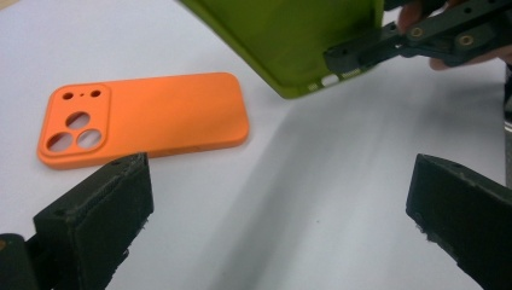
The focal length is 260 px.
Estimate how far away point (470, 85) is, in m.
0.28
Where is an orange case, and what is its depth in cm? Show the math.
Pixel: (145, 119)
Edge pixels: (41, 129), (245, 109)
Span in the image = √((245 − 41)² + (129 − 109)²) = 205 px
Actual span ≈ 15.2 cm
Depth = focal length × actual span / span in the image = 260 × 15.2 / 205 = 19.3 cm
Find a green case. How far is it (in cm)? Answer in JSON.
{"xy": [290, 41], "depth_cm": 14.8}
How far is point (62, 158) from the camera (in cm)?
18.1
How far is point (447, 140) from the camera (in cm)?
24.1
